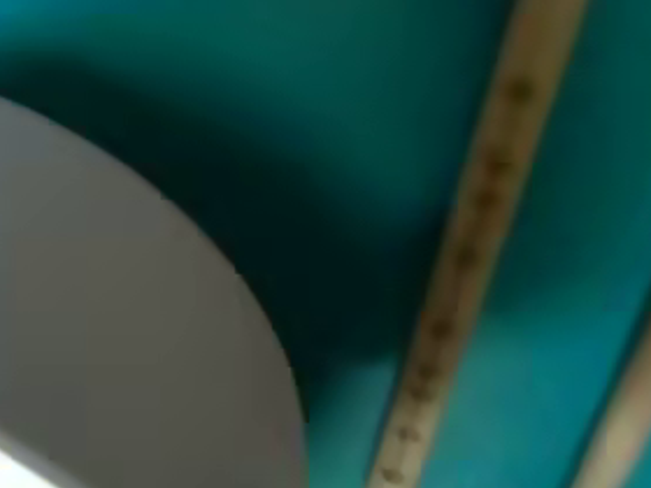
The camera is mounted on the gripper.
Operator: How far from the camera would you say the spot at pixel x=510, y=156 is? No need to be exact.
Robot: about 0.10 meters
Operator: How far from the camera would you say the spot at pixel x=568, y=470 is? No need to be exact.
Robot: about 0.12 meters
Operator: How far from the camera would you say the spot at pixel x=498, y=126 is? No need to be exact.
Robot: about 0.10 meters
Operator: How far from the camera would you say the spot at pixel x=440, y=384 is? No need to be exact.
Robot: about 0.12 meters
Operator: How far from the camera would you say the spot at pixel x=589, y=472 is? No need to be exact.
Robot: about 0.12 meters
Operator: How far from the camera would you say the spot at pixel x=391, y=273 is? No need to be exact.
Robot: about 0.11 meters
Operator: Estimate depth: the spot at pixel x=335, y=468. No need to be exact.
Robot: about 0.13 meters
